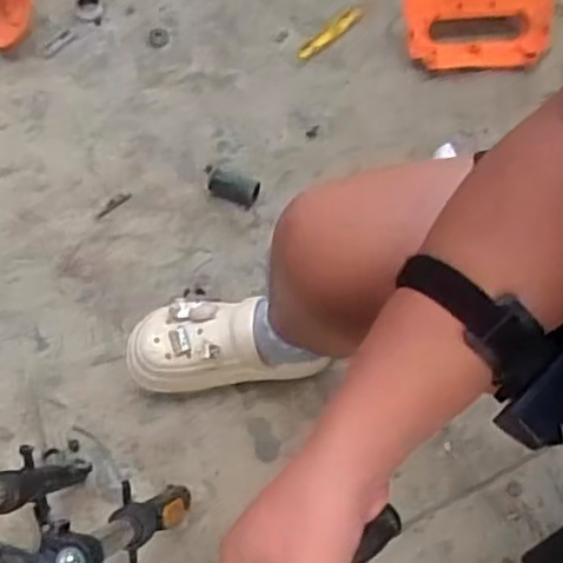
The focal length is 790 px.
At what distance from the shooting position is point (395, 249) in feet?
1.76

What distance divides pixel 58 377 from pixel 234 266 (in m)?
0.29

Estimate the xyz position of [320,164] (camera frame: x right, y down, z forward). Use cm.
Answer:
(6.0, -17.9, 123.1)

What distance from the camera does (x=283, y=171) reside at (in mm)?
1206

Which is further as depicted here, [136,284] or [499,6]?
[499,6]

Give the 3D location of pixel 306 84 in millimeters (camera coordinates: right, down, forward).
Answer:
(41, -321, 1322)

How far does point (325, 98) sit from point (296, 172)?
165 millimetres

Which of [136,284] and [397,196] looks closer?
[397,196]

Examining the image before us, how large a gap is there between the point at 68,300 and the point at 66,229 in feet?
0.41

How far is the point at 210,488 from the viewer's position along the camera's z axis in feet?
3.23

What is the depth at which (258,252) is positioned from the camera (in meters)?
1.14

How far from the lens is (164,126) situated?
1261mm

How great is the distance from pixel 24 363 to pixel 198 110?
48.8cm

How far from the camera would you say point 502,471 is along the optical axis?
0.98m

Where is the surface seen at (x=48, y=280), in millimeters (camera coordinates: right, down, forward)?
(-336, -1, 1137)

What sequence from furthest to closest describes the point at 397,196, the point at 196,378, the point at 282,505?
the point at 196,378 > the point at 397,196 > the point at 282,505

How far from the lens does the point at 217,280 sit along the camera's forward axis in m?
1.12

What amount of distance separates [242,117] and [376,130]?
21.2 cm

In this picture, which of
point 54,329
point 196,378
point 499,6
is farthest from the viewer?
point 499,6

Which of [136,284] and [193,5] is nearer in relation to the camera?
[136,284]

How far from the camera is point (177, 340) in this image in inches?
38.74

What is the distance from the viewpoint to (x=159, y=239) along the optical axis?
117.5 centimetres

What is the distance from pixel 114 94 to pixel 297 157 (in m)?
0.32
